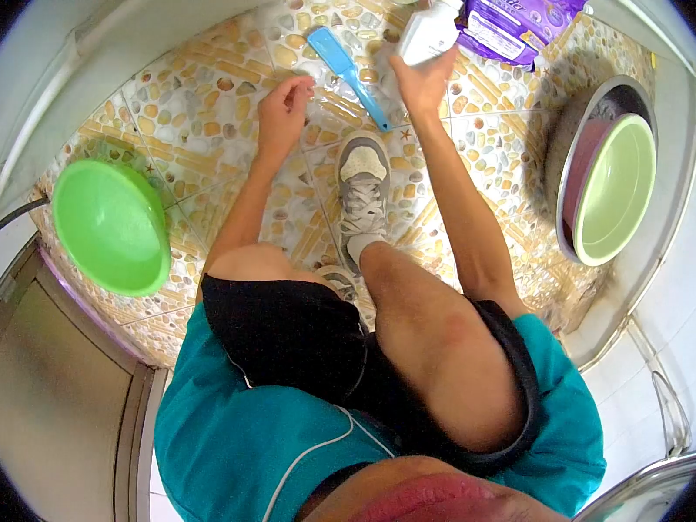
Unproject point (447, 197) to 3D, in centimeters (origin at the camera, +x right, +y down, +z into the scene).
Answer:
(13.0, -8.3, 32.6)

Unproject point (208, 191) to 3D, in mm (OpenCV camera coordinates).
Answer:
(-293, -145, 492)

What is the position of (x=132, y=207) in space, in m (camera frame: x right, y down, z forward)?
(-0.451, -0.110, 0.414)

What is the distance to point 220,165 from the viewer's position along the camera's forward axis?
0.461 m

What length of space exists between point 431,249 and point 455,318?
0.471 meters

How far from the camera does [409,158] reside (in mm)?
494

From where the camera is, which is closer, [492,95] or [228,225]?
[228,225]

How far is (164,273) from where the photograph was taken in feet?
1.482

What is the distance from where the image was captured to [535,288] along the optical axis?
843 millimetres

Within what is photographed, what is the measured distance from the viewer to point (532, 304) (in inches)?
35.27

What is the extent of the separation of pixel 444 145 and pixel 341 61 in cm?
21.8

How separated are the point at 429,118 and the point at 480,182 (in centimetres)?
31.8

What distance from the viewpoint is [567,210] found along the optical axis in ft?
1.518

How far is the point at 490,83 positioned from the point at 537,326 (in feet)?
1.537

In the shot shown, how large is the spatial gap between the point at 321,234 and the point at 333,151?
19.1cm

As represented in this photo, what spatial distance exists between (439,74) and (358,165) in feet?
0.695

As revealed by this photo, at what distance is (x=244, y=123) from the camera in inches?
16.38

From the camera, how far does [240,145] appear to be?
439 millimetres

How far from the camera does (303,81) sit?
32.8cm
